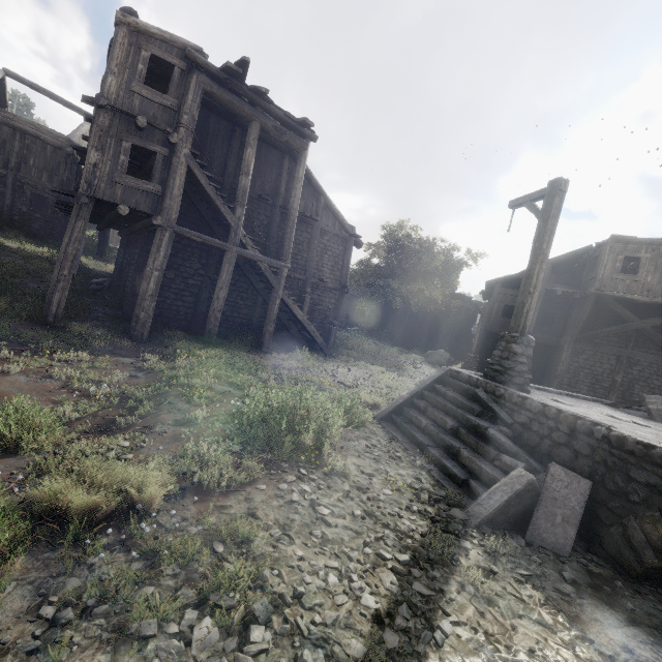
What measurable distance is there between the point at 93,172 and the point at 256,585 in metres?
11.8

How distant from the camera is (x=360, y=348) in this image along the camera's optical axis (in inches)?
769

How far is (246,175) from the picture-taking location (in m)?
12.4

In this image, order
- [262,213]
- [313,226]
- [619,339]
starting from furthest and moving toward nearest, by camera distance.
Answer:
1. [619,339]
2. [313,226]
3. [262,213]

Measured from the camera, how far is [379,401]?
360 inches

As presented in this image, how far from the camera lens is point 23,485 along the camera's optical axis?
3492 millimetres

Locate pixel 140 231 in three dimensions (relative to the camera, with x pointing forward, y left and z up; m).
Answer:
(13.65, 7.87, 4.12)

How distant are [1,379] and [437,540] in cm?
799

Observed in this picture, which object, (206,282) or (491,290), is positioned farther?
(491,290)

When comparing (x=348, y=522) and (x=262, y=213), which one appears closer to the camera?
(x=348, y=522)

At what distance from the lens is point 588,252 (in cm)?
1967

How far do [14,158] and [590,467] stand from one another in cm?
2775

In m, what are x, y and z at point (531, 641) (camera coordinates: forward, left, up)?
(2.76, -1.67, -2.59)

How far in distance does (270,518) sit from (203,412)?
2.81m

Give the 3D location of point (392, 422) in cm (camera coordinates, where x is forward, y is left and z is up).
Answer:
(784, -146, -217)

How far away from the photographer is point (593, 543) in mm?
4410

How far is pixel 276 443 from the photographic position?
517 centimetres

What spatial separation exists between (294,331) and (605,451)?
45.9ft

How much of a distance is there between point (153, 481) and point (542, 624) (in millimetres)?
3855

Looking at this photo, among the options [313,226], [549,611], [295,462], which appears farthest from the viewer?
[313,226]

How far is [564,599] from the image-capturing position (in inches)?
132

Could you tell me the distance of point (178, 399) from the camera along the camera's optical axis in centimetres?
633

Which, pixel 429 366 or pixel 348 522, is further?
pixel 429 366
